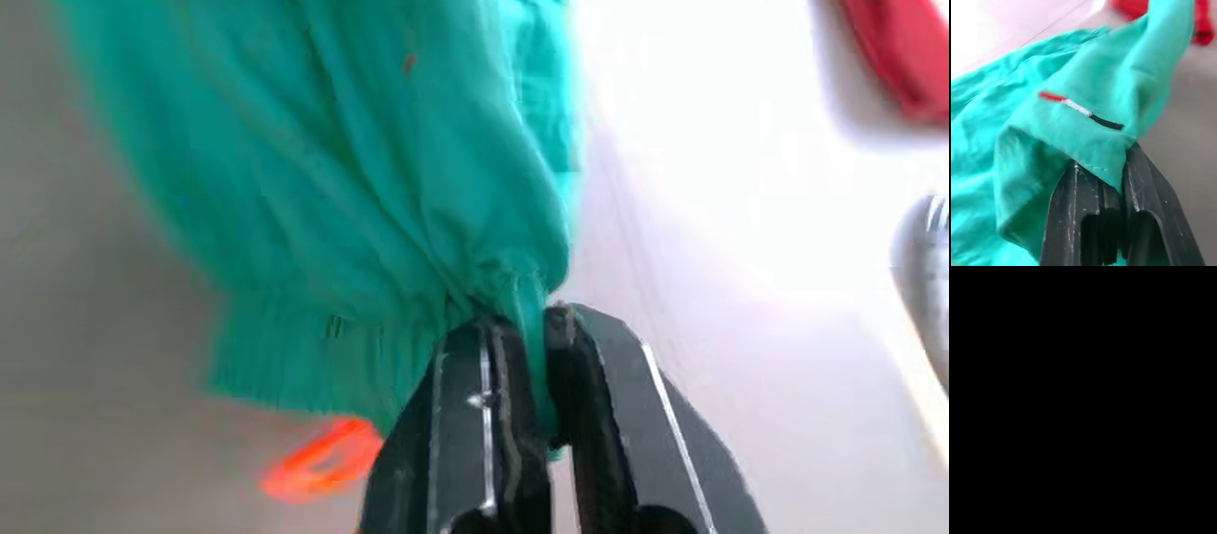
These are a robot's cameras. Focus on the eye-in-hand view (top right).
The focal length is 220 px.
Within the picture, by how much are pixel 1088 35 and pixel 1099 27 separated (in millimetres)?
56

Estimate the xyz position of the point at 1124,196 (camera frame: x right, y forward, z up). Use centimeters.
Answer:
(1.1, 6.2, -1.8)

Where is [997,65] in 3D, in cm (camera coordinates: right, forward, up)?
(-10.8, 27.0, 8.4)

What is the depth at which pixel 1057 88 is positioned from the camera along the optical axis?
3.73 inches

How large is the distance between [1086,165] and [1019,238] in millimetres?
38

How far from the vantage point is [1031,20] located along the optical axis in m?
0.36

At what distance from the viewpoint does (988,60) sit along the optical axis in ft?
0.96

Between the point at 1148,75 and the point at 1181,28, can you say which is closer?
the point at 1148,75

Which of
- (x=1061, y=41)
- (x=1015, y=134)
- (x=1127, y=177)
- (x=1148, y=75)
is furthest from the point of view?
(x=1061, y=41)

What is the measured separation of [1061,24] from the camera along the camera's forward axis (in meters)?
0.37

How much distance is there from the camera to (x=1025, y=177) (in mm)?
78

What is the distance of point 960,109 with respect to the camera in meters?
0.23

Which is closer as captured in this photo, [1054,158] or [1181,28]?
[1054,158]

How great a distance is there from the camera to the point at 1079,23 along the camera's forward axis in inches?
14.98

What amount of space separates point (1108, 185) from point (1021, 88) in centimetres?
20.6

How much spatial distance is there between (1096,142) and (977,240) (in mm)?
142

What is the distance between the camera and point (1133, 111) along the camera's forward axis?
84 mm

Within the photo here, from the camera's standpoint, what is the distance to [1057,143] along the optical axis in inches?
2.77

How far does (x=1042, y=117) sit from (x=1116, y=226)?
43mm

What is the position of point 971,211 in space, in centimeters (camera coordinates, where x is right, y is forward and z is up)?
(-8.5, 16.3, -5.9)

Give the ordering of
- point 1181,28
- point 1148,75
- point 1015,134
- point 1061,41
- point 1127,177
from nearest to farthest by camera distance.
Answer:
point 1127,177, point 1015,134, point 1148,75, point 1181,28, point 1061,41

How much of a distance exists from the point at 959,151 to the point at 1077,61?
138 millimetres

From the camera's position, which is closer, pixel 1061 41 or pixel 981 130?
pixel 981 130
